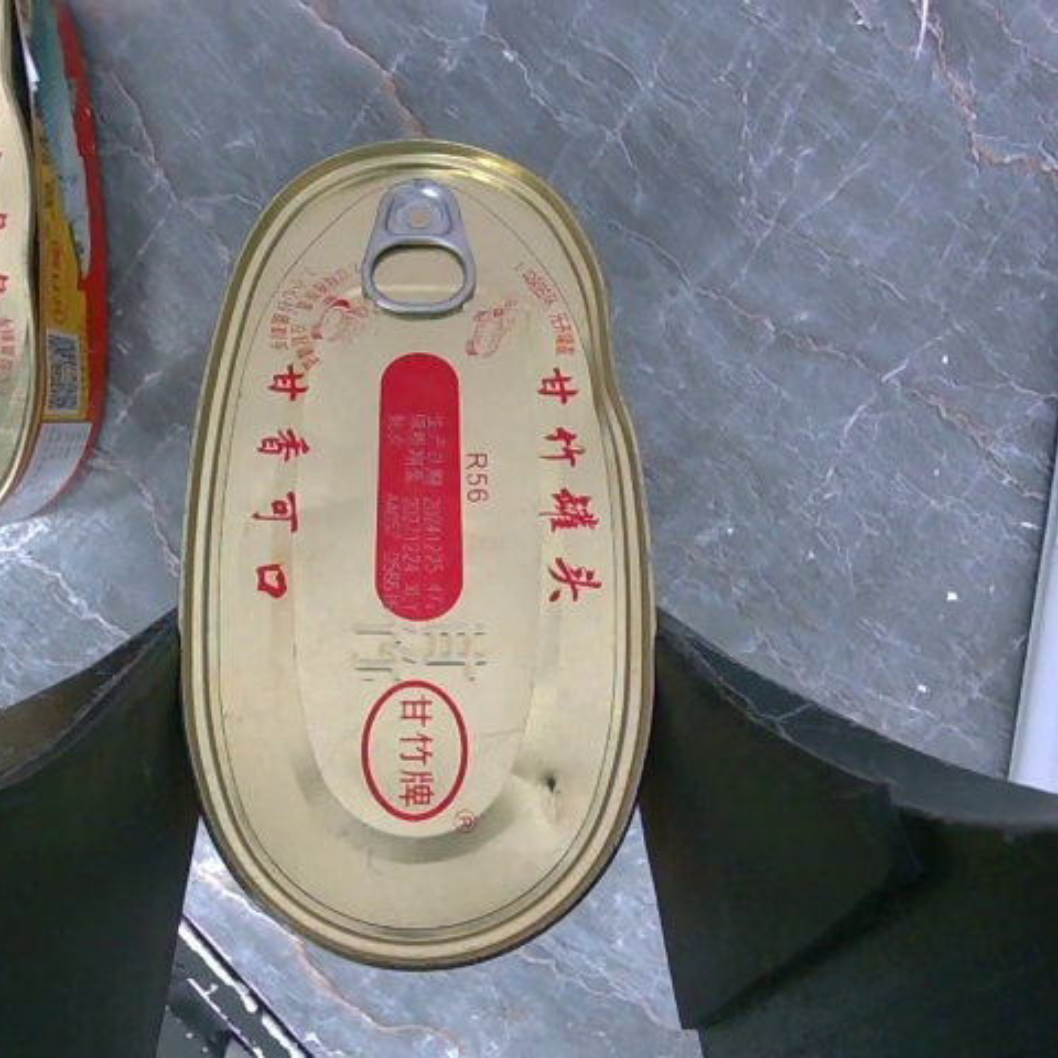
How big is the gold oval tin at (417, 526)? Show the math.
Real size: about 13.0 cm
Edges: (417, 142), (417, 966)
Apparent size = 966 - 142 = 824 px
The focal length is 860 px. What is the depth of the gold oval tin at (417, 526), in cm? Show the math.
Distance = focal length * real size / apparent size = 860 * 13.0 / 824 = 13.6 cm
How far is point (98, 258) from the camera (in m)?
0.207
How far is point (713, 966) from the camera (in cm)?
10.3
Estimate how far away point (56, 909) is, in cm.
8.3
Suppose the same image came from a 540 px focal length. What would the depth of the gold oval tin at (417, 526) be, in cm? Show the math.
Distance = focal length * real size / apparent size = 540 * 13.0 / 824 = 8.5 cm
